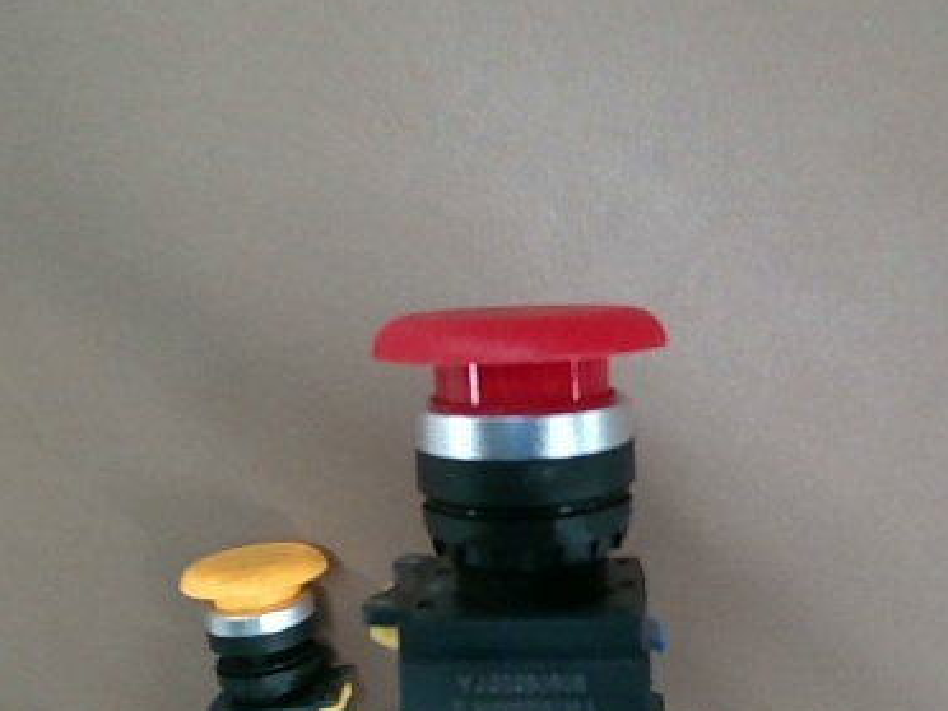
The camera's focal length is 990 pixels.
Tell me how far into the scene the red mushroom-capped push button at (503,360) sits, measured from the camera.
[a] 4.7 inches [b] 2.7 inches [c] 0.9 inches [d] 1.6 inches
a
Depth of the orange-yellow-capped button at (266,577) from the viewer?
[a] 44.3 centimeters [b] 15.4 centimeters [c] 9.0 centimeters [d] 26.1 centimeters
d
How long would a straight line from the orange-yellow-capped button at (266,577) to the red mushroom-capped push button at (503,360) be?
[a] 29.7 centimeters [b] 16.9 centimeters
b
